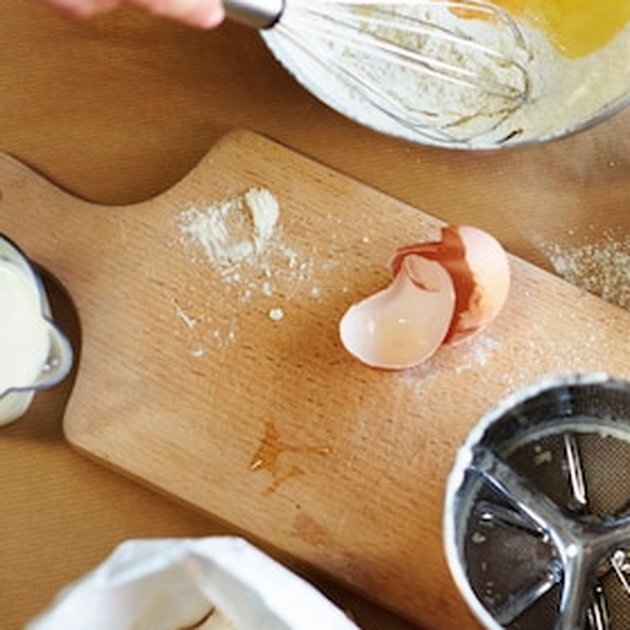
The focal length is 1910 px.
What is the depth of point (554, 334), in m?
0.739
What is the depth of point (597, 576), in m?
0.716
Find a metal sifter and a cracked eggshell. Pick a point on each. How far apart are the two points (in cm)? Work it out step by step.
Metal sifter: at (608, 551), depth ≈ 71.6 cm
Cracked eggshell: at (402, 318), depth ≈ 72.6 cm
Gap across the image ≈ 11.7 cm
Depth gap = 72.6 - 71.6 = 1.0 cm
Total distance = sqrt(gap across the image^2 + depth gap^2) = sqrt(11.7^2 + 1.0^2) = 11.7 cm
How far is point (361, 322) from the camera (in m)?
0.731
